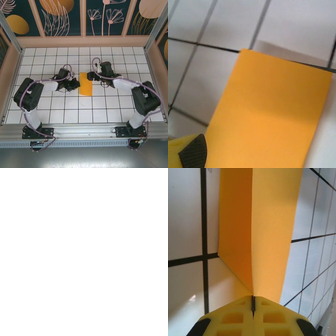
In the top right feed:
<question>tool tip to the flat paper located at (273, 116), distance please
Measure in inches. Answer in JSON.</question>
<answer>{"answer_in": 3}</answer>
